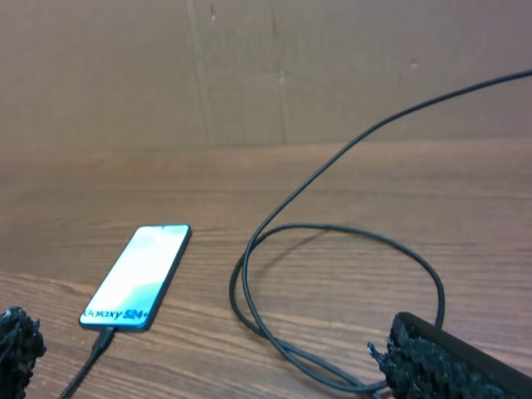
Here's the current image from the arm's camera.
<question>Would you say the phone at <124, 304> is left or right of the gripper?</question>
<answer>left</answer>
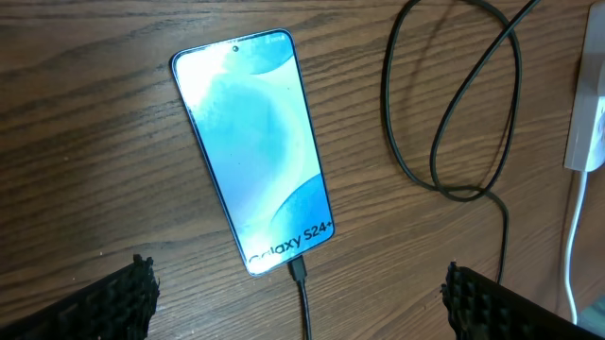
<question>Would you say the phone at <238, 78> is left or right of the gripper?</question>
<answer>left</answer>
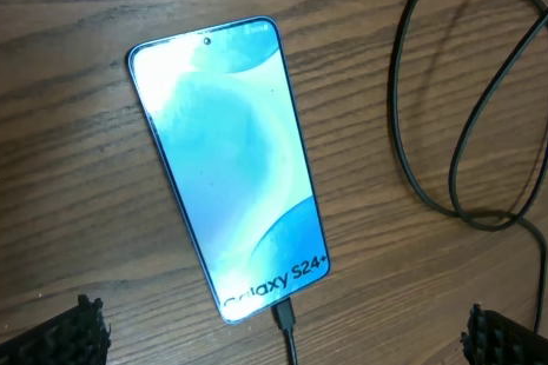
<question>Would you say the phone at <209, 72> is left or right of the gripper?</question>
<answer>left</answer>
